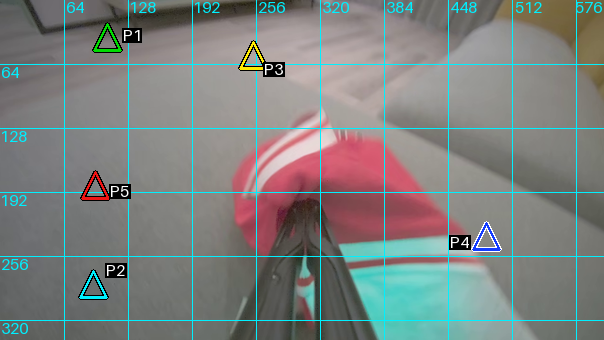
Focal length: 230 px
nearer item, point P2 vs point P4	Point P2.
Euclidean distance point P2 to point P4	34.4 cm.
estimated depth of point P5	22.6 cm.
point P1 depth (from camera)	153.8 cm.
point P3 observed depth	154.6 cm.
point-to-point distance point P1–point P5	190.7 cm.
